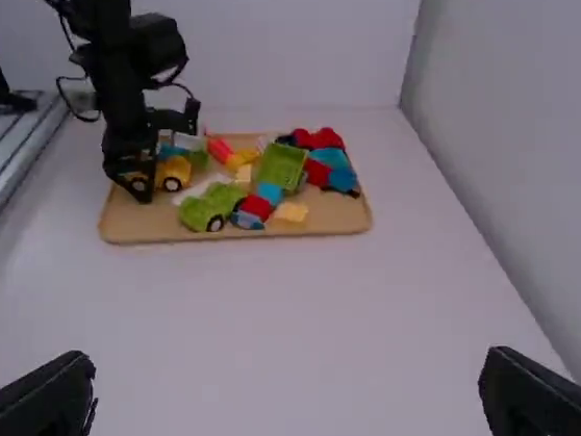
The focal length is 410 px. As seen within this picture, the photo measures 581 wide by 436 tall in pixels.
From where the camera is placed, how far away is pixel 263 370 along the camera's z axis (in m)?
0.409

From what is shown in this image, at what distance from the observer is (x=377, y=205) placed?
2.034 feet

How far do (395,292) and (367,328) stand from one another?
0.218 ft

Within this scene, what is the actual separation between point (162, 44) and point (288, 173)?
24.1 cm

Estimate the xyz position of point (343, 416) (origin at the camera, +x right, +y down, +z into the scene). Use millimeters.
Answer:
(49, 186, 378)

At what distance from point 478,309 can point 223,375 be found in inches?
11.97

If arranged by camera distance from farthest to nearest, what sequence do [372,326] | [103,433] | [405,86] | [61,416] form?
1. [405,86]
2. [372,326]
3. [103,433]
4. [61,416]

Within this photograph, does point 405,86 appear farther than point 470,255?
Yes

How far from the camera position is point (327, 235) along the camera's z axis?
56.4cm

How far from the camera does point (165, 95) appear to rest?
821 mm

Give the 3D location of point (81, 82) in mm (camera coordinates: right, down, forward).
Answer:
(-405, -263, 786)

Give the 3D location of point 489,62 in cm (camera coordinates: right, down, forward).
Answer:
(28.4, -22.1, 58.2)

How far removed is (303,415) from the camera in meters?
0.377

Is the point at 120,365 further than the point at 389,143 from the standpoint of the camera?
No

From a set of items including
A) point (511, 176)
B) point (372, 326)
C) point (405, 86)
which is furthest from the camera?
point (405, 86)

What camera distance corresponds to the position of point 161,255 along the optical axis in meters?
0.522

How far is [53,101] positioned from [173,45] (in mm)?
371

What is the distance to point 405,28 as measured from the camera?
30.60 inches

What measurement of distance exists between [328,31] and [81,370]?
0.788 metres

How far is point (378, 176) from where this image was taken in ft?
2.226

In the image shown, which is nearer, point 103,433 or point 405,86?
point 103,433

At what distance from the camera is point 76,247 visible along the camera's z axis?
1.725ft

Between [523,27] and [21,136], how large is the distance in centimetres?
75.5
